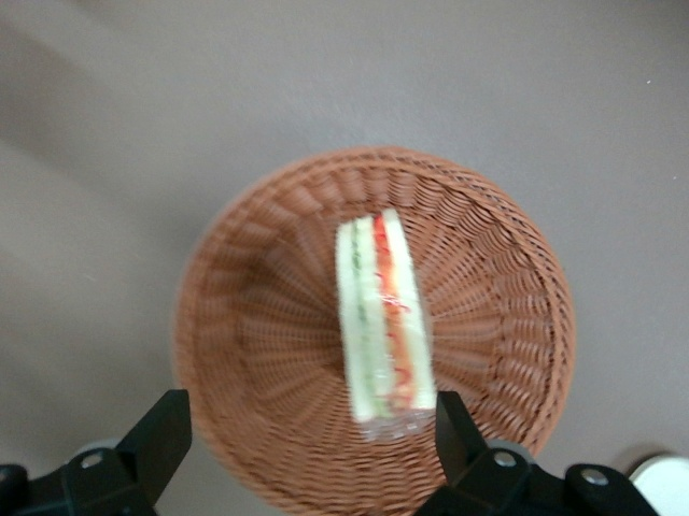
The gap from the gripper tips to the sandwich is around 3.9 in.
